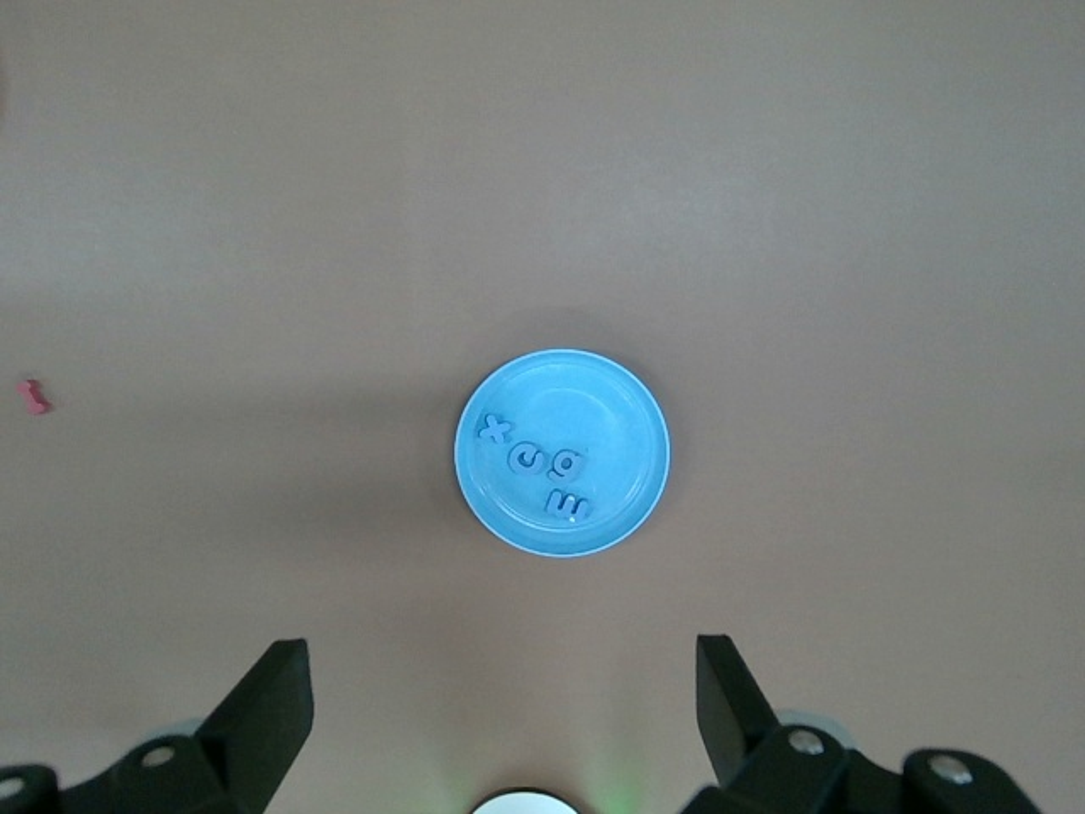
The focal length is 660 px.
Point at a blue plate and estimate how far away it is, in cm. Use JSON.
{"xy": [563, 445], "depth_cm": 62.3}
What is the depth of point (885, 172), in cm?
57.5
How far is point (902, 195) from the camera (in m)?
0.58
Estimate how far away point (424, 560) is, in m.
0.65
